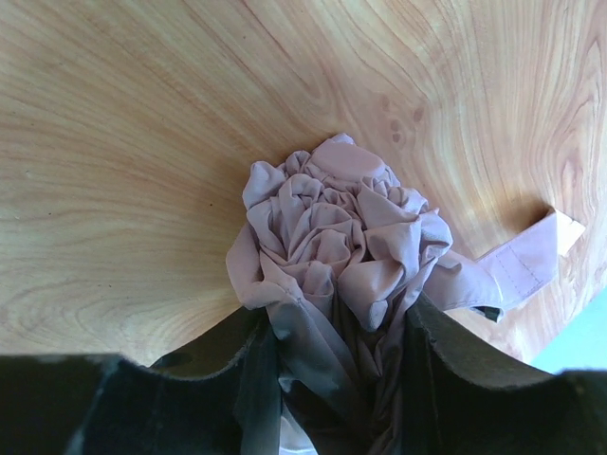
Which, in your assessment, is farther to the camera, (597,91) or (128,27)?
(597,91)

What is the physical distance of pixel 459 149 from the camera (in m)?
0.170

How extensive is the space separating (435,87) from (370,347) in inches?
3.61

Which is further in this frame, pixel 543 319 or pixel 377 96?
pixel 543 319

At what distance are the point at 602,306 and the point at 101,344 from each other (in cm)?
82.4

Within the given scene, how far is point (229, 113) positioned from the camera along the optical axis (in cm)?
10.6

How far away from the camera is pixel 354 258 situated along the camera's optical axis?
0.355ft

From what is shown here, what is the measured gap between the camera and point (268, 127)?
0.115 metres

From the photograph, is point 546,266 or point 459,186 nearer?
point 459,186

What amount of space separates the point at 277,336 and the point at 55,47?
74mm

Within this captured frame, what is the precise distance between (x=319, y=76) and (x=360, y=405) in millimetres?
91

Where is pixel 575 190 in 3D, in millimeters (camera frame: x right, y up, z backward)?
(198, 27, -278)

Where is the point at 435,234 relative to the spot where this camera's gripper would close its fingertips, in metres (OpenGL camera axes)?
(0.024, 0.017, 0.033)

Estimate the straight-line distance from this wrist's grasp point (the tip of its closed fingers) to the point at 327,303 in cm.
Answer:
4.4

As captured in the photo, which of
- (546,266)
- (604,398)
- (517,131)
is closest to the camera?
(604,398)

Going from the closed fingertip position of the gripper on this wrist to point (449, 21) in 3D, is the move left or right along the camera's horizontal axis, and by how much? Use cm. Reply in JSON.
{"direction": "right", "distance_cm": 3.1}

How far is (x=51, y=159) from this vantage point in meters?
0.092

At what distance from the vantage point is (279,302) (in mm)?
101

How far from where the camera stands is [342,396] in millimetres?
107

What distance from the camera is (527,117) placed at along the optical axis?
0.185m

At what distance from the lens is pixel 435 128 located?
0.153 meters

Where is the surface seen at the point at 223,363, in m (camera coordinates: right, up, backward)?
(-0.014, -0.024, -0.073)

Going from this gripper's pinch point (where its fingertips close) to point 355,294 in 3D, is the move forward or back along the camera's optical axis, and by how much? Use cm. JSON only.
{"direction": "back", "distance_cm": 4.6}

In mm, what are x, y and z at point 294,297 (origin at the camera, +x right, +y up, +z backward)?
(-2, -17, -101)

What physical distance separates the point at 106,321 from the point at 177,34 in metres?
0.083

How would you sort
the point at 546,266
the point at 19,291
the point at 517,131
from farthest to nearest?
the point at 546,266 > the point at 517,131 > the point at 19,291

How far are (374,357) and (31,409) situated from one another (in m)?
0.088
